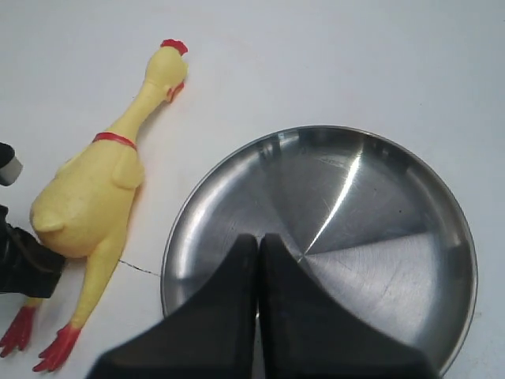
Input: If I crop the image to keep only what lies right of the gripper, will the chicken at <87, 198> still be in the crop?
Output: no
Input: If the gripper must move away from the chicken at <87, 198>, should it shift right or left in this view?
Output: right
Input: Of two statements, 'the plate at <394, 205> is left of the centre' and 'the plate at <394, 205> is right of the centre', which is true, the first or the second?
Output: the second
